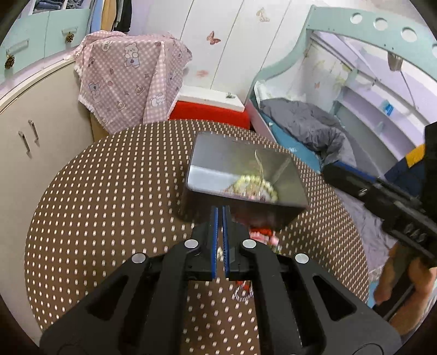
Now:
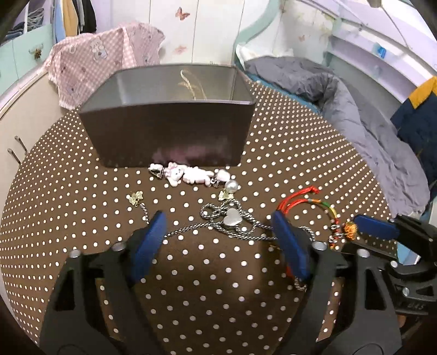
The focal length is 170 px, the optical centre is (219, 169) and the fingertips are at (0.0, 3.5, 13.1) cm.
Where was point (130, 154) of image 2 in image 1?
[205, 214]
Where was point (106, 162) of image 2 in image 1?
[183, 216]
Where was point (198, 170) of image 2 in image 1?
[260, 235]
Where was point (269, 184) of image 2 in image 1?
[297, 245]
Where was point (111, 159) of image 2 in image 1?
[188, 214]
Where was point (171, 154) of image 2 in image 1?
[240, 221]
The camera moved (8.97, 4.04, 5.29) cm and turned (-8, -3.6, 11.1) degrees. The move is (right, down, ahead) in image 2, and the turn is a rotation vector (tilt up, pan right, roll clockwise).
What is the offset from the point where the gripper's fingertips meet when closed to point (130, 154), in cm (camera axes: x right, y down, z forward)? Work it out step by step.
In image 1: (205, 214)
Lens distortion: too large to triangulate
Depth by eye: about 13.2 cm
Right of the camera: about -7.7 cm
Down from the camera: about -1.3 cm
Offset = (right, down, depth) - fingertips = (-7.7, -1.3, 13.2) - (0.0, 3.5, 13.1) = (-7.7, -4.8, 0.1) cm
If I closed now, would that point be between the fingertips? no
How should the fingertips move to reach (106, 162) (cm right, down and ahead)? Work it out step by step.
In image 1: (183, 216)
Lens distortion: too large to triangulate
Depth by eye: about 13.7 cm
Right of the camera: about -10.9 cm
Down from the camera: about -0.6 cm
Offset = (right, down, depth) - fingertips = (-10.9, -0.6, 13.7) - (0.0, 3.5, 13.1) = (-10.9, -4.1, 0.6) cm
If I closed now, would that point be between the fingertips? no
